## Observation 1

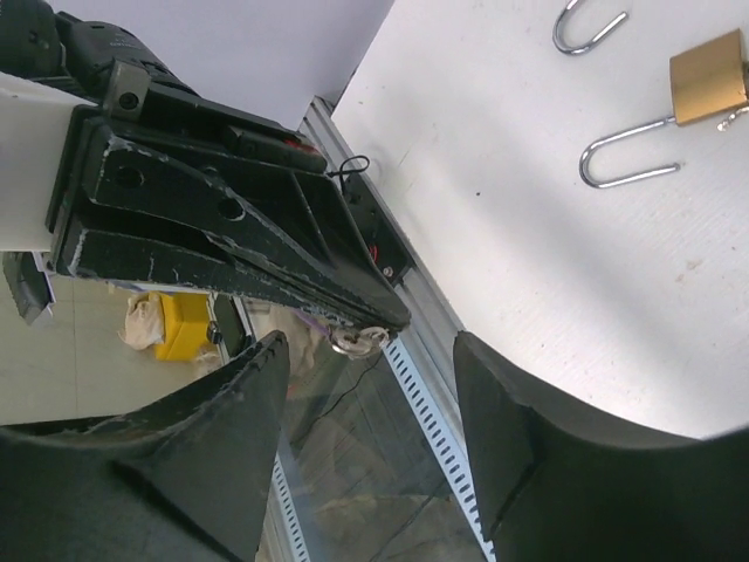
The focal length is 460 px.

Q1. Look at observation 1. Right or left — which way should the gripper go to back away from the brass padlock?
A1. Left.

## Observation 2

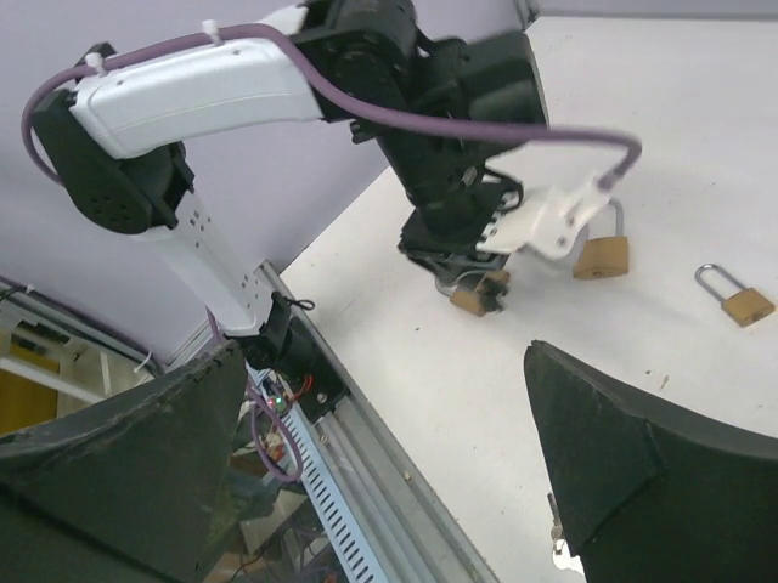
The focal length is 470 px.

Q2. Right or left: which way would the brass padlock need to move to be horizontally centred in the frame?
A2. Left.

